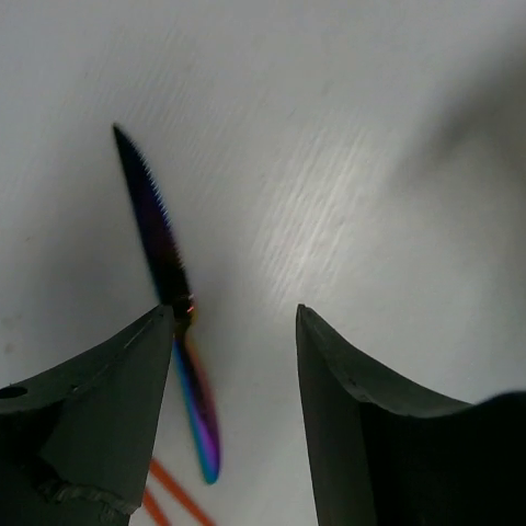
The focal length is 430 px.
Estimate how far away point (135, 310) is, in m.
0.245
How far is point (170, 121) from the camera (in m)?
0.232
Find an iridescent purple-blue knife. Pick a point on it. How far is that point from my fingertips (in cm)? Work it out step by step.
Where the fingertips would meet: pixel (233, 317), depth ≈ 14.9 cm
Iridescent purple-blue knife: pixel (161, 241), depth ≈ 24.0 cm
Forward = object depth − fingertip depth = 24.0 − 14.9 = 9.1 cm
Right of the fingertips ≈ -4.4 cm
Down from the fingertips ≈ -3.2 cm
Straight-line distance = √(forward² + right² + down²) = √(9.1² + (-4.4)² + (-3.2)²) = 10.6 cm
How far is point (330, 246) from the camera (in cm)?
24.6
